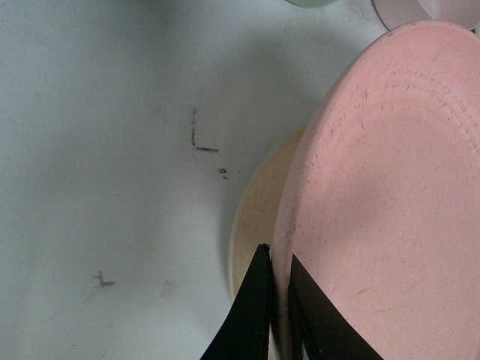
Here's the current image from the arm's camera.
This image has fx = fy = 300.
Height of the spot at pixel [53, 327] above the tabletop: 0.0 in
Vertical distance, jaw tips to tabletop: 4.2 in
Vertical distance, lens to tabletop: 7.8 in
